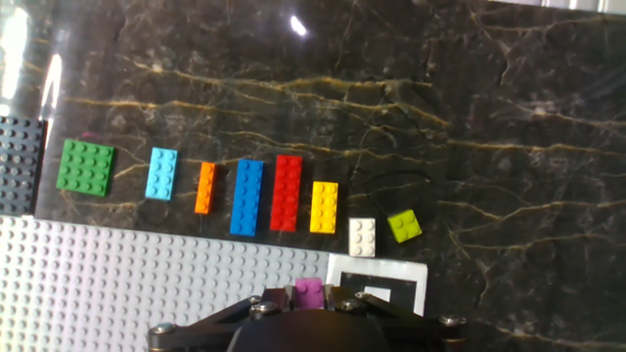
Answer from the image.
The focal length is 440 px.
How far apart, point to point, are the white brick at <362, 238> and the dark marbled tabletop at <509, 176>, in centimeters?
I'd say 10.8 centimetres.
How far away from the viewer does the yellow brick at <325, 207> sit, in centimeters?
28.6 centimetres from the camera.
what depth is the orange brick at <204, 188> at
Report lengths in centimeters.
Maybe 28.4 centimetres.
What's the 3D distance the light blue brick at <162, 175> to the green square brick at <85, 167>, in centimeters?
Somewhere around 5.0 centimetres.
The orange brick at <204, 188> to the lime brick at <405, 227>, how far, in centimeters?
My estimate is 13.2 centimetres.
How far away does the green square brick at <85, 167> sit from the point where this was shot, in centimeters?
It's roughly 29.0 centimetres from the lens.
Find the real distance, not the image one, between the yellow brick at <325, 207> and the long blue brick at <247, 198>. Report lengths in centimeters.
Best guess: 5.0 centimetres.
